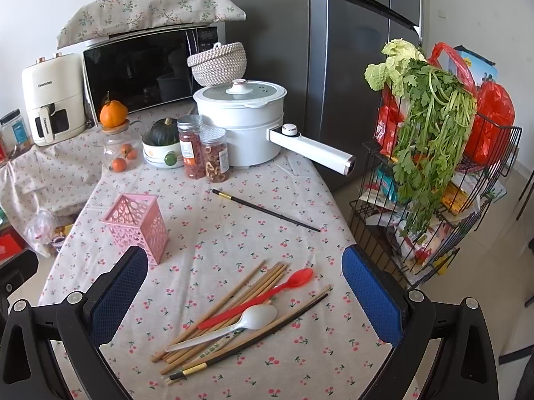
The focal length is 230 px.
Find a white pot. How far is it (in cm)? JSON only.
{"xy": [245, 108], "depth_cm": 48.6}
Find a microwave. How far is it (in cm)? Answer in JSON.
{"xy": [144, 70], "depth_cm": 62.1}
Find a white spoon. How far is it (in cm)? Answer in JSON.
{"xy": [258, 316], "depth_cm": 27.3}
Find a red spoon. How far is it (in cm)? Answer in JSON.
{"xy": [302, 275], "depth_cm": 33.2}
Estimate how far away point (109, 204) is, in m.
0.488
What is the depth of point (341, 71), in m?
0.627
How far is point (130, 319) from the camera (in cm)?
27.2
